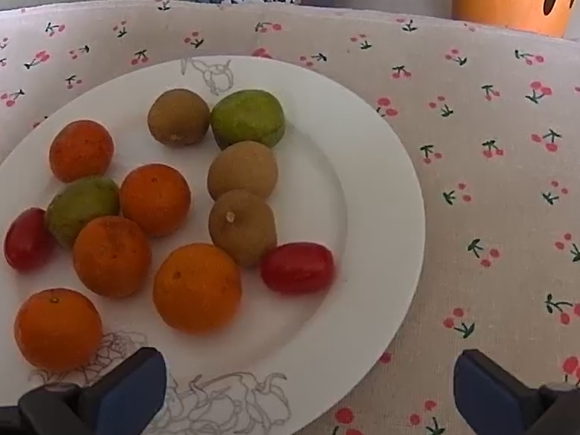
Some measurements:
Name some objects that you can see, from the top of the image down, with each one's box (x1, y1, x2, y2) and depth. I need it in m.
brown round fruit: [147, 88, 210, 148]; 0.246 m
green round fruit: [211, 89, 286, 149]; 0.235 m
brown round fruit: [207, 141, 278, 200]; 0.223 m
green round fruit: [45, 176, 120, 250]; 0.216 m
brown round fruit: [208, 190, 278, 268]; 0.204 m
red cherry tomato: [4, 208, 55, 272]; 0.216 m
brown round fruit: [72, 216, 152, 298]; 0.199 m
red cherry tomato: [260, 242, 336, 295]; 0.202 m

